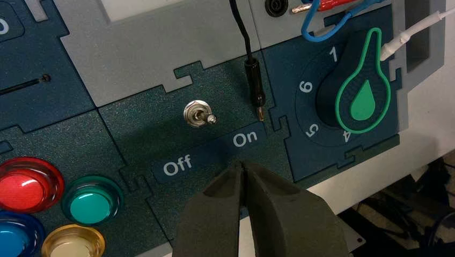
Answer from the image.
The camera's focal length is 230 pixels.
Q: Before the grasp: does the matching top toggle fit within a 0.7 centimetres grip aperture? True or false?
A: false
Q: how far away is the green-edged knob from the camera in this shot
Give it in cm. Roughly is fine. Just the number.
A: 14
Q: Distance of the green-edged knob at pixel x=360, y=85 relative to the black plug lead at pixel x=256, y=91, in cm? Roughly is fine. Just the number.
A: 7
